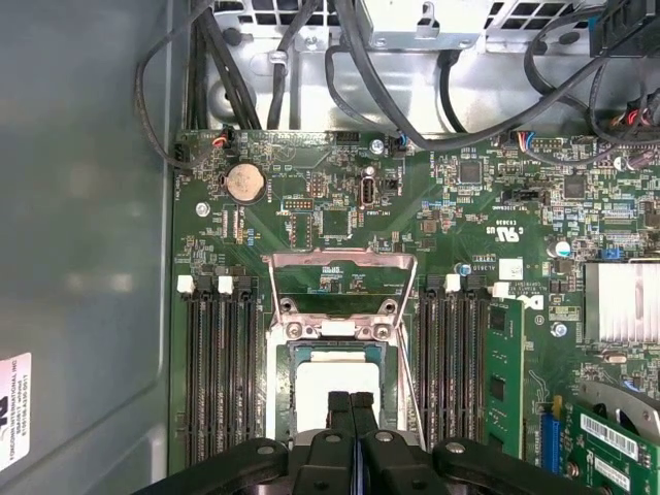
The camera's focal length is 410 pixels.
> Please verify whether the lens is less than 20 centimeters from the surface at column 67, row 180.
yep
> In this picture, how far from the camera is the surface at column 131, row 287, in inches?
7.2
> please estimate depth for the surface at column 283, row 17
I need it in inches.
8.8
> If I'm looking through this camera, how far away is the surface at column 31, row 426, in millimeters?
120
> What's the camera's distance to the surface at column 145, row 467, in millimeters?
204
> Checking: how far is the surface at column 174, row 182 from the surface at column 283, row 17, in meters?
0.109
